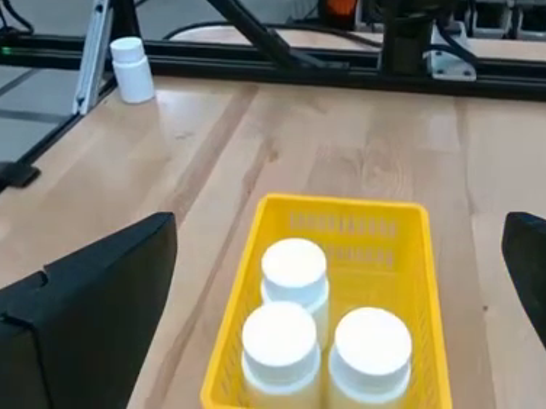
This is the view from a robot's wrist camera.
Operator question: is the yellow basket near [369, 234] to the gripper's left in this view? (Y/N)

N.

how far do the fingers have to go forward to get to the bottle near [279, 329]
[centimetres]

Approximately 8.4cm.

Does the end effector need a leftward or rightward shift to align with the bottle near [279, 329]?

Left.

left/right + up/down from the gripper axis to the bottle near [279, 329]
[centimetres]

Left by 1.7cm and down by 10.3cm.

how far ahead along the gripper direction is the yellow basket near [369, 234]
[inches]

Approximately 7.4in.

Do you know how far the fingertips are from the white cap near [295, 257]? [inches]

Approximately 6.2in.

